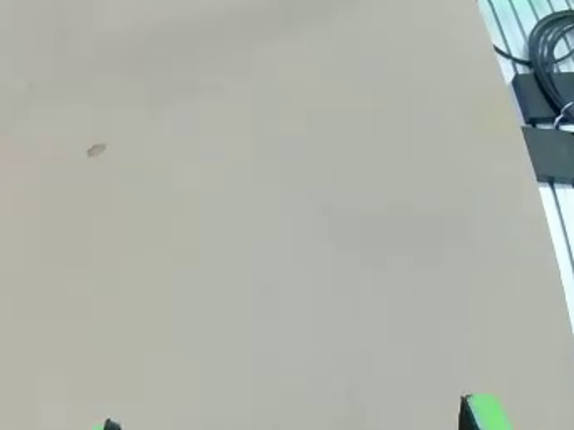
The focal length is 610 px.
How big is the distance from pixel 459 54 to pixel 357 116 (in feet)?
0.389

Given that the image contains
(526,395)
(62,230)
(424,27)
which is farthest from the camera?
(424,27)

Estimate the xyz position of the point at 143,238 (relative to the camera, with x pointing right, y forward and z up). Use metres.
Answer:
(-0.109, 0.452, -0.017)

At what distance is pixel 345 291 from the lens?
438 millimetres

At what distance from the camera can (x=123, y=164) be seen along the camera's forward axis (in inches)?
18.68

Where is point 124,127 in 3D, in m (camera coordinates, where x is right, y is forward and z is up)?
(-0.134, 0.487, 0.073)

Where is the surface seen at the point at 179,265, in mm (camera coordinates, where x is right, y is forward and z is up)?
(-79, 444, -37)

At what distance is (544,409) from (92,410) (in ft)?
1.089

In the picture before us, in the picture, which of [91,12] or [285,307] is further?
[91,12]

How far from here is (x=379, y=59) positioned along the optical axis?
512mm

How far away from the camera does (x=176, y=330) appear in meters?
0.427

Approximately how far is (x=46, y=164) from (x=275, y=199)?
194mm

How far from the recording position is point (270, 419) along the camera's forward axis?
404 mm

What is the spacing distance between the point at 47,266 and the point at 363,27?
0.339 m

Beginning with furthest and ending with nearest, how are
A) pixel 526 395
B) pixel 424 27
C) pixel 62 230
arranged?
pixel 424 27 > pixel 62 230 > pixel 526 395

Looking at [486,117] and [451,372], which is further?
[486,117]

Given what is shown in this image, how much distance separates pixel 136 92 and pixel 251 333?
0.228m

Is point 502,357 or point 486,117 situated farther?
point 486,117

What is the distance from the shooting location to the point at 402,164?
0.474m

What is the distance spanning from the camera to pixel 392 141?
0.482 m

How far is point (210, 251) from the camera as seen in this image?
1.469 feet

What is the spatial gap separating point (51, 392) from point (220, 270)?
0.156 m

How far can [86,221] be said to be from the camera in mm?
456
